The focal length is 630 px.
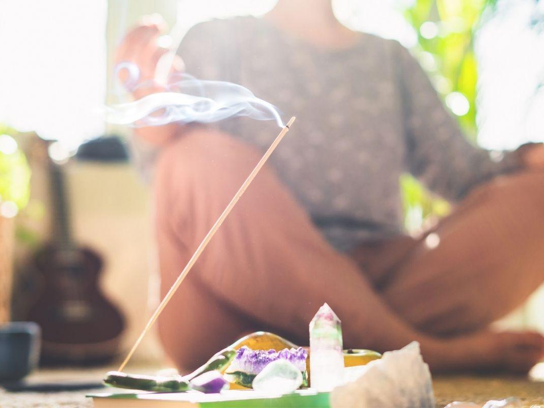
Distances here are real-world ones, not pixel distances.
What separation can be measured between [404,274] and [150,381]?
710 millimetres

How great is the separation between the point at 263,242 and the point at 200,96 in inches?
9.4

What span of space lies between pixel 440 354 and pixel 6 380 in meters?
0.83

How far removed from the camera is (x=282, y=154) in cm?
109

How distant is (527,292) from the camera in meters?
1.18

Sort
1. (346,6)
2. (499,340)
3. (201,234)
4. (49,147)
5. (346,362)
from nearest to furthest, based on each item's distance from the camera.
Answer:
(346,362) → (201,234) → (499,340) → (346,6) → (49,147)

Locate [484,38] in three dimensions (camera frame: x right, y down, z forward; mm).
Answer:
(731, -569, 2147)

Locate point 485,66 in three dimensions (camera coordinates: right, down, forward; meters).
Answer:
(0.75, -0.48, 2.20)

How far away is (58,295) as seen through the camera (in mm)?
2006

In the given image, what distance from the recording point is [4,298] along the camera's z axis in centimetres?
146

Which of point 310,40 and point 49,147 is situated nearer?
point 310,40

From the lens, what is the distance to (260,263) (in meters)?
0.90

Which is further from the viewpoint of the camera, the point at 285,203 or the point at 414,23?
the point at 414,23

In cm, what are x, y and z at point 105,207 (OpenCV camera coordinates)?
(-58, 1, 218)

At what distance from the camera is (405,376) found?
0.50 m

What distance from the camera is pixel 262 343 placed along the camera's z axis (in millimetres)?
579

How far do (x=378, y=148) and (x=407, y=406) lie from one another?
2.49ft

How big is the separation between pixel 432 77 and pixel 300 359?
1.92m

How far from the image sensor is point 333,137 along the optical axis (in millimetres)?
1144

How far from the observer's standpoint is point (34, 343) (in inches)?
51.9

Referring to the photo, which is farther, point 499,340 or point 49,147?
point 49,147

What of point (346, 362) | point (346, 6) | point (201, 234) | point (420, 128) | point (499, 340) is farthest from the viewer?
point (346, 6)

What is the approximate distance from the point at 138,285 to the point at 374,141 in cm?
117
